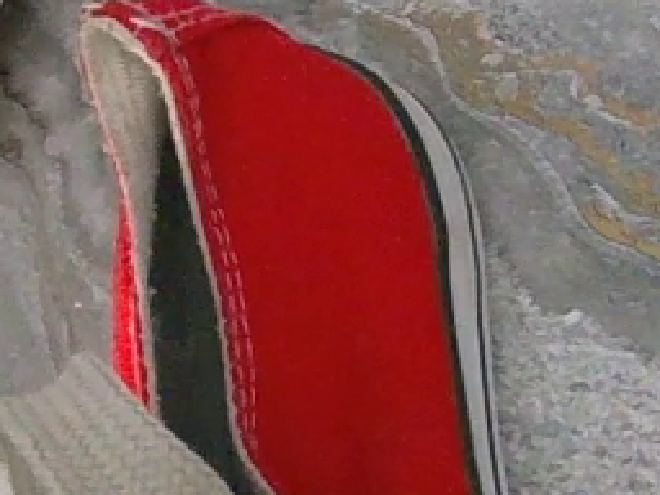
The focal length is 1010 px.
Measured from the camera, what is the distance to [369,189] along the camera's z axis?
0.578 ft

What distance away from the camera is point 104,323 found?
238 millimetres

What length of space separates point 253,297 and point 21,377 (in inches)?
4.06

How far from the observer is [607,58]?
203 millimetres

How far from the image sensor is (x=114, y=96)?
6.44 inches

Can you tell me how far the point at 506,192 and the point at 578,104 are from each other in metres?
0.022

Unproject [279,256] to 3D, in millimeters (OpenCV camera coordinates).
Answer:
(-9, 2, 169)

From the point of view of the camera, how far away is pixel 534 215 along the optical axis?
203 millimetres

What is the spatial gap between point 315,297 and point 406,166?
0.030 meters

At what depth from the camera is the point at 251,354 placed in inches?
6.57

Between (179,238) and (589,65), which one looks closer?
(179,238)

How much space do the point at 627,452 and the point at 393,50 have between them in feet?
0.312

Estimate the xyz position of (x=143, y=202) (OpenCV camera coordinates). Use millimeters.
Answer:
(-31, -7, 164)

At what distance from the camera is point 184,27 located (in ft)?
0.527

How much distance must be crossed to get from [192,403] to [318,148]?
0.159ft

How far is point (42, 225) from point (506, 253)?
118 mm

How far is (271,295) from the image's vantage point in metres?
0.168

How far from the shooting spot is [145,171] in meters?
0.164

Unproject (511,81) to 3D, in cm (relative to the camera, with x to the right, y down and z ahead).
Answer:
(3.6, -3.3, 21.0)
